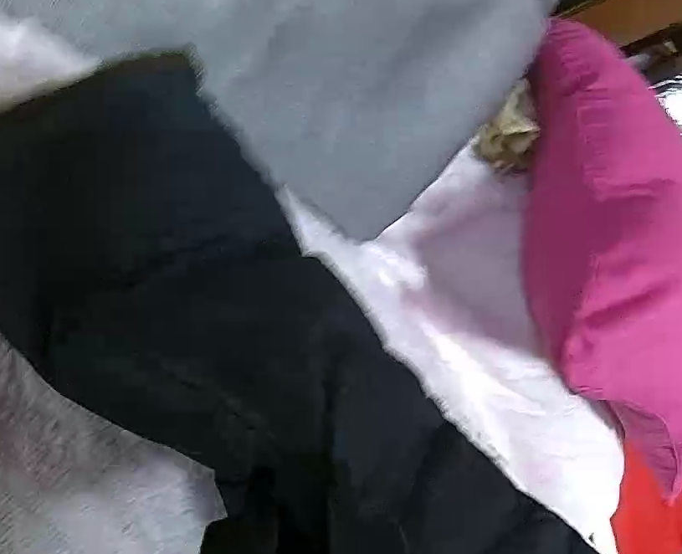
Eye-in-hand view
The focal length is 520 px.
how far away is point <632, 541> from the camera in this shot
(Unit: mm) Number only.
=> 634
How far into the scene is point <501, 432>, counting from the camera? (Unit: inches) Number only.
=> 14.6
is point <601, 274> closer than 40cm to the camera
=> yes
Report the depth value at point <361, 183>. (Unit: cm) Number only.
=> 26.1
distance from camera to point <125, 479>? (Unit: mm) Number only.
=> 111
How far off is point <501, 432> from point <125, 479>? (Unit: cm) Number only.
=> 32.3
